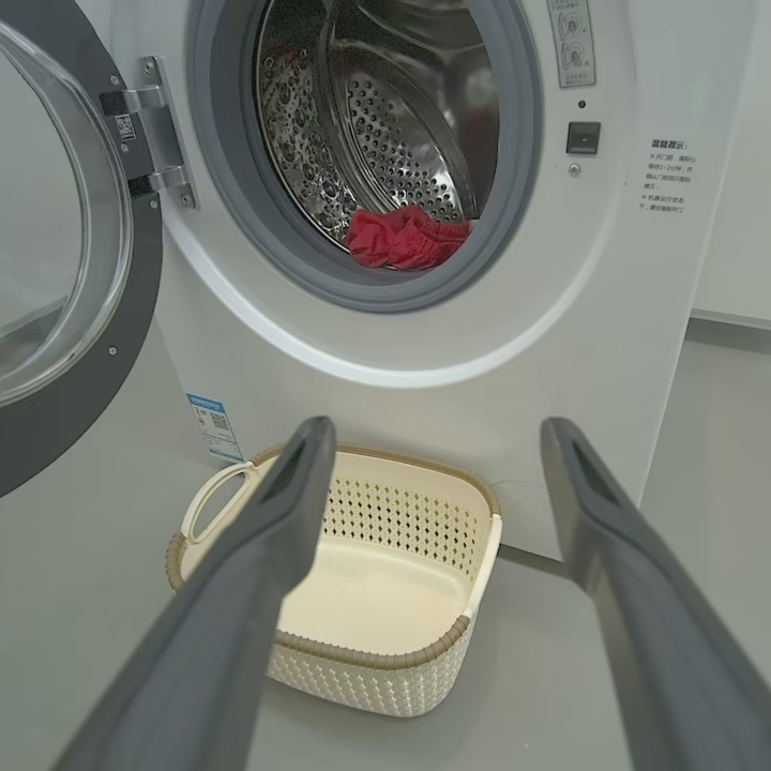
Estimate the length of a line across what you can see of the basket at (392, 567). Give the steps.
Real size ≈ 22.8 cm
Edge pixels: (351, 706), (424, 461)
Size in the image = √((424 − 351)² + (706 − 461)²) = 256 px
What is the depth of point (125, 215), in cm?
45.0
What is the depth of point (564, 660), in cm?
50.6
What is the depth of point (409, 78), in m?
0.708
